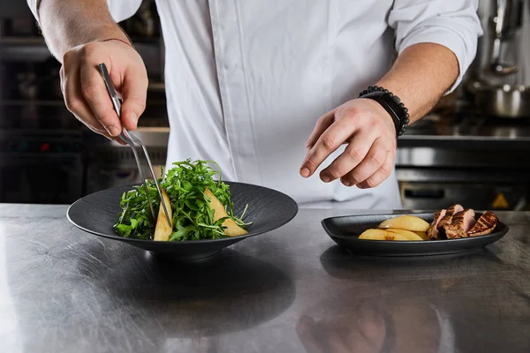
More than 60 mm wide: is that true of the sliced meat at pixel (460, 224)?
No.

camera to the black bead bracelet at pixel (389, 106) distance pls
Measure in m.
Around 1.335 m.

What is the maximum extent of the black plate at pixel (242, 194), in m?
Around 0.277 m long.

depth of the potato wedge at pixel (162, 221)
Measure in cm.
118.4 cm, roughly.

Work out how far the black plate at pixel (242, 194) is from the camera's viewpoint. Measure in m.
Roughly 1.342 m.

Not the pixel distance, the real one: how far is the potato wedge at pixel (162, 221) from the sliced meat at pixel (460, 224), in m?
They're about 0.363 m apart.

